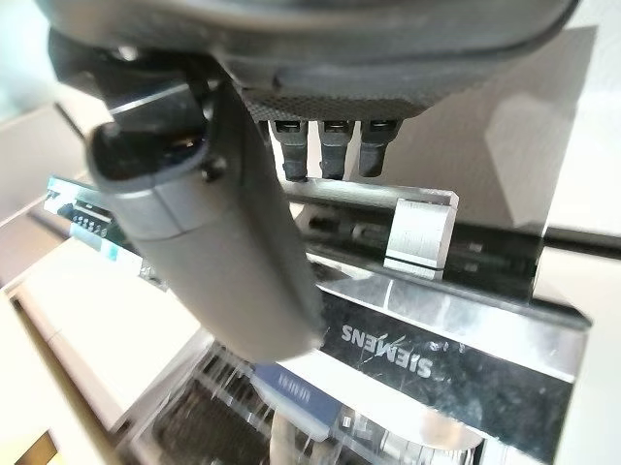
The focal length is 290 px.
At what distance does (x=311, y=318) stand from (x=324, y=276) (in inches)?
1.47

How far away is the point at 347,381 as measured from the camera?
0.571ft

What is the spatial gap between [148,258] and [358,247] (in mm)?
86

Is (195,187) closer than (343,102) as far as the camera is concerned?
Yes

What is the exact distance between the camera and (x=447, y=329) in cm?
9.9

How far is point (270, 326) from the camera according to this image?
75mm

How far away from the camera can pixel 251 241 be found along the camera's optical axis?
60 millimetres

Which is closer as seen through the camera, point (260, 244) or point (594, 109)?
point (260, 244)

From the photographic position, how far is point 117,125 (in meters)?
0.054

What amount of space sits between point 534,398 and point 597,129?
0.248 metres

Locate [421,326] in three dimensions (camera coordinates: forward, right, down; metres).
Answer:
(0.105, 0.040, 0.030)

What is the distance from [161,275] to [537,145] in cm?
29.5

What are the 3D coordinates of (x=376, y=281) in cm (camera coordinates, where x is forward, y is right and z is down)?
(11.1, 2.6, 1.5)

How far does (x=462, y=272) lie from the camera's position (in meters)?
0.107

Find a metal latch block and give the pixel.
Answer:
[418,237]

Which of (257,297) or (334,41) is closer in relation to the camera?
(334,41)

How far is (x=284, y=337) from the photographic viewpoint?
0.079 meters

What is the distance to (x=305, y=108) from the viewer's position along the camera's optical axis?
0.081 metres
